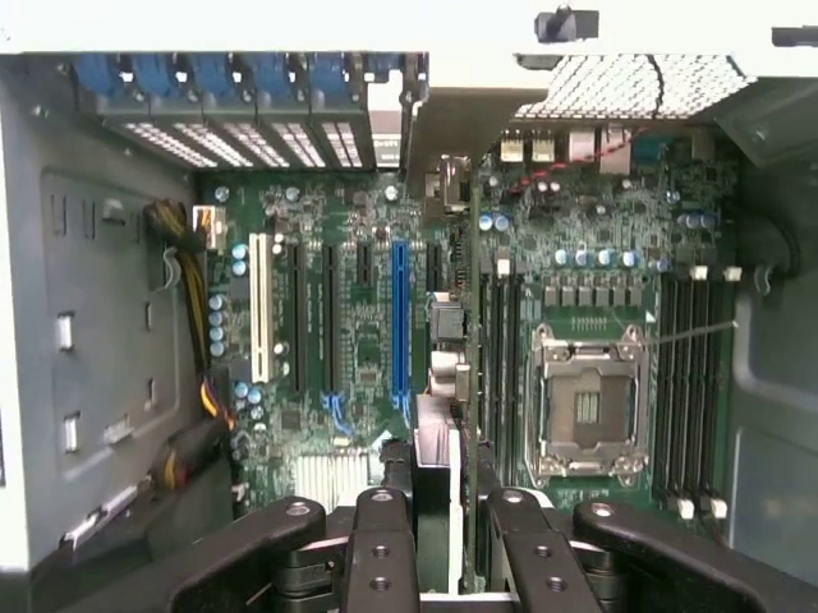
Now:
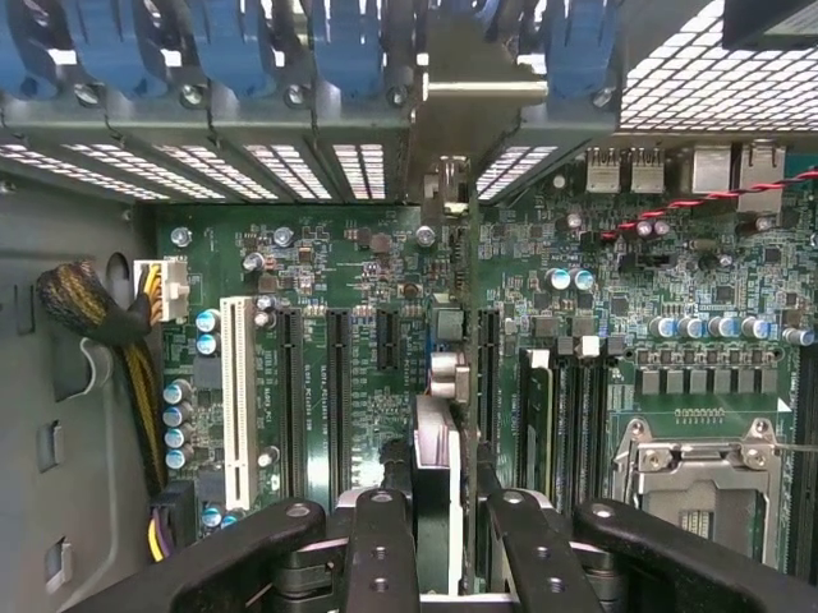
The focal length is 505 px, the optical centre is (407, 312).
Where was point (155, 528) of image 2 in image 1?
[205, 387]
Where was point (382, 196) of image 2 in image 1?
[360, 165]
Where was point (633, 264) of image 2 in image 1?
[536, 212]
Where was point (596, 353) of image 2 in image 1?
[507, 270]
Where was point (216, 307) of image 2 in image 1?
[246, 242]
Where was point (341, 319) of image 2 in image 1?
[332, 250]
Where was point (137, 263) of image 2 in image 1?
[195, 208]
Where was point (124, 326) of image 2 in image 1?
[194, 241]
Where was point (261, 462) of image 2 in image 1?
[276, 351]
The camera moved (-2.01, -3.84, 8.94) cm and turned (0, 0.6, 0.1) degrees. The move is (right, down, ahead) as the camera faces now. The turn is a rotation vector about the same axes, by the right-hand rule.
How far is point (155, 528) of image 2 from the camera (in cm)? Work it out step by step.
Match in image 1: (205, 387)
Lens distortion: small
With the camera's turn undone = (205, 387) rotated by (0, -0.6, -0.1) degrees = (199, 388)
Disparity in y = 388 - 528 = -140 px
Pixels from centre = 388 - 312 = 76 px
Depth = (focal length × move down - pixels from centre × move ahead) / disparity = (505 × (-3.84) - 76 × 8.94) / (-140) = (-1939.2 - 679.44) / (-140) = -2618.64 / (-140) = 18.7 cm
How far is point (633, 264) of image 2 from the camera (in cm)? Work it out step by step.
Match in image 1: (536, 212)
Lens distortion: small
With the camera's turn undone = (536, 212) rotated by (0, -0.6, -0.1) degrees = (530, 212)
Disparity in x = 530 - 633 = -103 px
Pixels from centre = 530 - 407 = 123 px
Depth = (focal length × move right - pixels from centre × move ahead) / disparity = (505 × (-2.01) - 123 × 8.94) / (-103) = (-1015.05 - 1099.62) / (-103) = -2114.67 / (-103) = 20.5 cm
